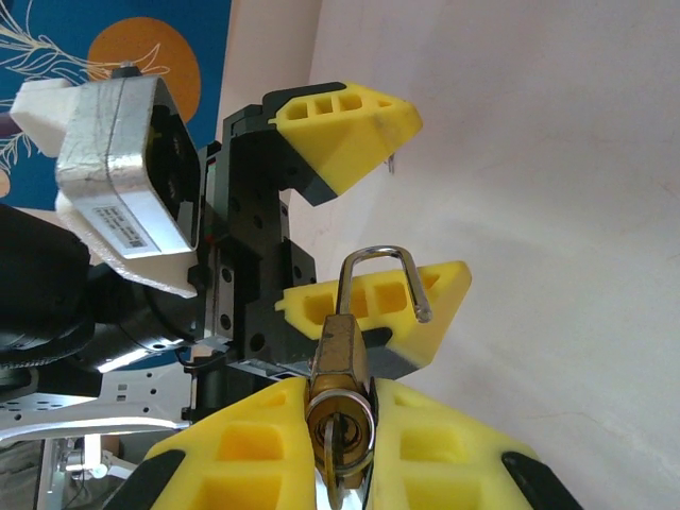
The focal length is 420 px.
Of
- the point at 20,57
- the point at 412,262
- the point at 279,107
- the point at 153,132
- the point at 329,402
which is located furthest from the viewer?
the point at 20,57

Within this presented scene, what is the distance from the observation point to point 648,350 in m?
0.171

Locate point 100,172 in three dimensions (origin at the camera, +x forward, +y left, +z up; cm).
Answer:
(10.2, 5.8, 2.0)

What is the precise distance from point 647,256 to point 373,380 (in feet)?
0.496

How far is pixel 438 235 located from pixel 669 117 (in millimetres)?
160

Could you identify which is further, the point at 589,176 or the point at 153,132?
the point at 589,176

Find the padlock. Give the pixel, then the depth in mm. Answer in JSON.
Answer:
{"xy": [340, 372], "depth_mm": 80}

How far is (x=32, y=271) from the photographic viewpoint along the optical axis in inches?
6.22

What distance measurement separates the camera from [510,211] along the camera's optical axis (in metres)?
0.248

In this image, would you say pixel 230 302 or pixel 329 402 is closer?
pixel 329 402

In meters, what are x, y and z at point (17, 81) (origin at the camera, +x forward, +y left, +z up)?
(0.575, 0.446, 0.242)

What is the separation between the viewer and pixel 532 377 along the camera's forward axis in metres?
0.222

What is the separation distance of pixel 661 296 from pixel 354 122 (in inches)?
5.74

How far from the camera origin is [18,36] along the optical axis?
56.3cm

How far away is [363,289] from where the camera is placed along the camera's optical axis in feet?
0.467

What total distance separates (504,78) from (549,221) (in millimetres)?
103

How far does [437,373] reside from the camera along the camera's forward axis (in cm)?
29.9

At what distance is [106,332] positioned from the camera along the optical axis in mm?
194
